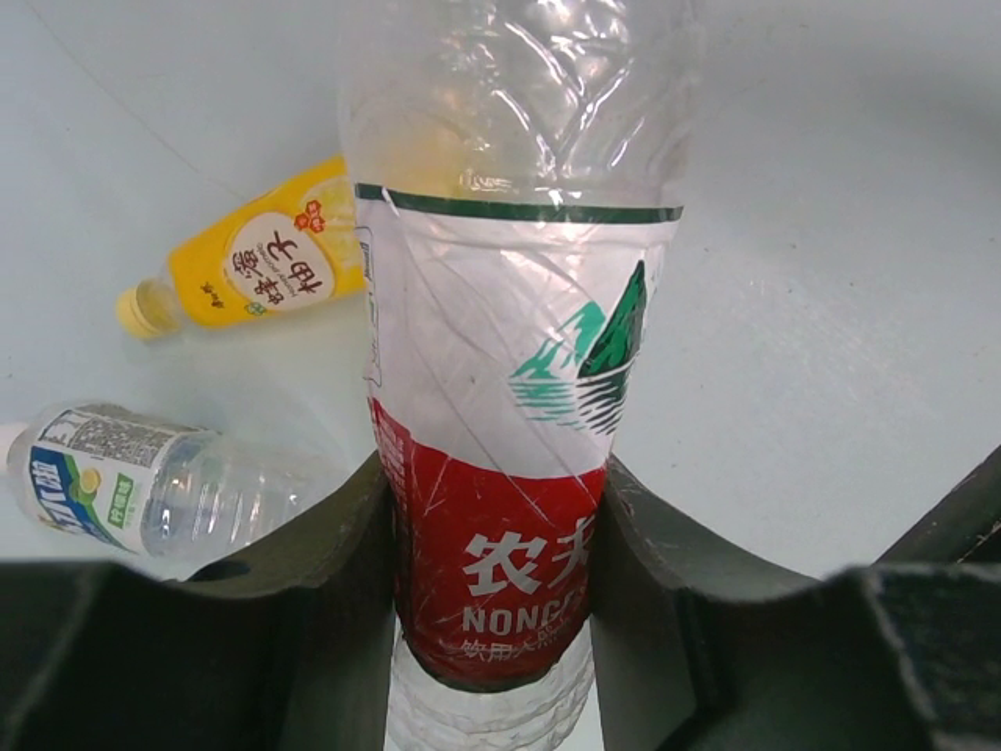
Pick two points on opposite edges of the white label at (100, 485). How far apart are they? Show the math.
Physical size ~ 6.3 cm
Edge pixels: (86, 533), (123, 411)
Apparent size = sqrt((123 - 86)**2 + (533 - 411)**2) = 127 px
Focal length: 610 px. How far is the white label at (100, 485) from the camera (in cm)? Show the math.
Distance from the camera = focal length * physical size / apparent size = 610 * 6.3 / 127 = 30.3 cm
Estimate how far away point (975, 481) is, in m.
0.29
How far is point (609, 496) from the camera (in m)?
0.10
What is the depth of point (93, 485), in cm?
29.6
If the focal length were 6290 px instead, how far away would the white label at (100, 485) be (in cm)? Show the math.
Distance from the camera = focal length * physical size / apparent size = 6290 * 6.3 / 127 = 312.0 cm
